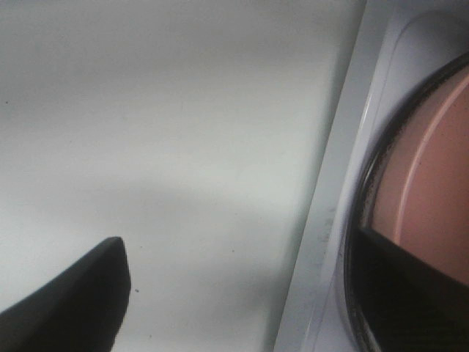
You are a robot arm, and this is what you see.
sensor-to-pink plate at 432,169 distance: 206 millimeters.
left/right shift for the pink plate at 432,169: 112 millimeters to the right.
